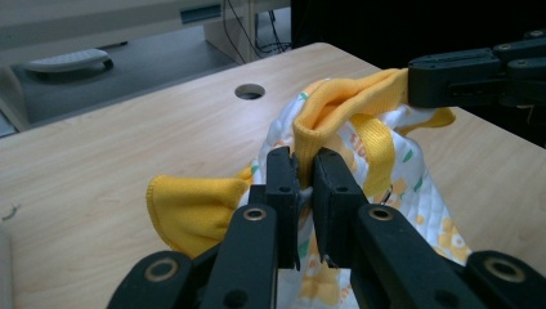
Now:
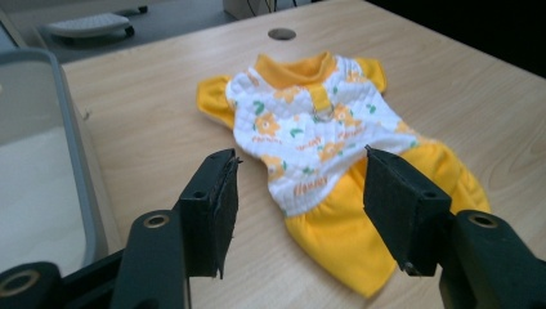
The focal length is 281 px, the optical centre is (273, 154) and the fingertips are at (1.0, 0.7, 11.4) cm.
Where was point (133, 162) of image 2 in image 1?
[59, 280]
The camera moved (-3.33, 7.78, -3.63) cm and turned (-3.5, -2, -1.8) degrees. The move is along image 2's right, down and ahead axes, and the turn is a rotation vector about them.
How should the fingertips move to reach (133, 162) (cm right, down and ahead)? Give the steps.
In image 1: (59, 280)
Lens distortion: small
With the camera's turn undone = (59, 280) rotated by (3.5, 2, 1.8) degrees = (76, 251)
Shift in y = 251 - 162 = 89 px
Pixels from centre = 251 - 154 = 97 px
Depth = (focal length × move down - pixels from centre × move ahead) / shift = (281 × 7.78 - 97 × (-3.63)) / 89 = (2186.18 - (-352.11)) / 89 = 2538.29 / 89 = 28.5 cm
Right of the camera = (x - centre x) × depth / focal length = (133 - 273) × 28.5 / 281 = -14.2 cm
Down from the camera = (y - centre y) × depth / focal length = (162 - 154) × 28.5 / 281 = 0.8 cm
From the fingertips = (right, down, depth) - fingertips = (-14.2, 0.8, 28.5) - (1.0, 0.7, 11.4) = (-15.2, 0.1, 17.1) cm
Would closing now pinch that exact spot? no
